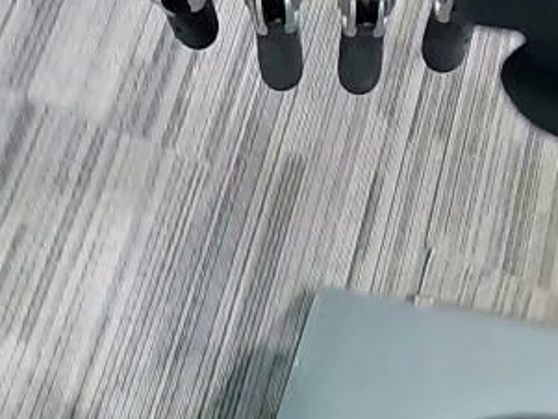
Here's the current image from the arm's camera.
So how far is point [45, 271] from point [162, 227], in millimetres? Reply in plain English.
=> Measured in 3D, the distance from point [45, 271] to point [162, 227] is 103 mm.
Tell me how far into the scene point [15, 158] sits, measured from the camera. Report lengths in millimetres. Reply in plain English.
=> Relative to the camera, point [15, 158] sits at a depth of 513 mm.
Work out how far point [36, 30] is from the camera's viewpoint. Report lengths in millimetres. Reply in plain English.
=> From the lens, point [36, 30] is about 513 mm away.
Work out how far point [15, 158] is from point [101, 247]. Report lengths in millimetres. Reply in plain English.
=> Going straight from point [15, 158] to point [101, 247] covers 104 mm.
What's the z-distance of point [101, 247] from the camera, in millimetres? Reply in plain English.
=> The camera's distance to point [101, 247] comes out to 545 mm.
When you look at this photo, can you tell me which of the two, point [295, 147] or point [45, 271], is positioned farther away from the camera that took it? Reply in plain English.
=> Between point [295, 147] and point [45, 271], the object deeper in the scene is point [295, 147].
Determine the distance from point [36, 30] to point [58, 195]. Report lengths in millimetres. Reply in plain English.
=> The distance separating point [36, 30] and point [58, 195] is roughly 143 mm.
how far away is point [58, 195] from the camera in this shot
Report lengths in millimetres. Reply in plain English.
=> From the viewpoint of this photo, point [58, 195] is 528 mm away.
